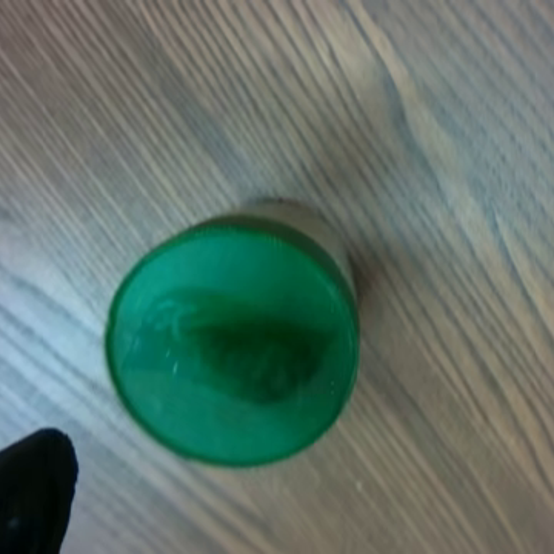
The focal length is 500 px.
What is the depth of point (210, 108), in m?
0.196
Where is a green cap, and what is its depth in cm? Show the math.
Pixel: (234, 325)
Edge pixels: (106, 340), (357, 340)
Size in the image = 357 - 106 = 251 px
Real size: about 6.3 cm
Depth = focal length * real size / size in the image = 500 * 6.3 / 251 = 12.5 cm
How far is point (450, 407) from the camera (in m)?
0.220
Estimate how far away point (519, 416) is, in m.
0.221
